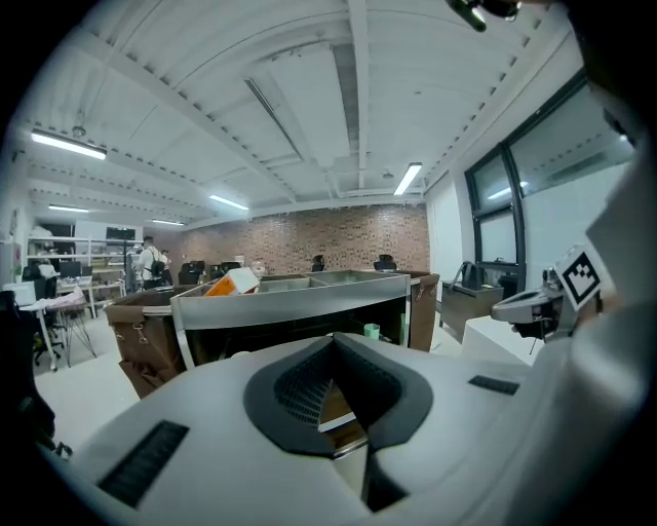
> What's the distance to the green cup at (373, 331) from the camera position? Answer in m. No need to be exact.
0.6 m.
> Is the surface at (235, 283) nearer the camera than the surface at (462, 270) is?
Yes.
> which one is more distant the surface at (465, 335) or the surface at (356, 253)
The surface at (356, 253).
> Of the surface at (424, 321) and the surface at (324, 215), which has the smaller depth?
The surface at (424, 321).
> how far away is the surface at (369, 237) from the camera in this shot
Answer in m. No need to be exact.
3.8 m.
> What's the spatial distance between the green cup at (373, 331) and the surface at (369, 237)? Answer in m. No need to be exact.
3.5 m.
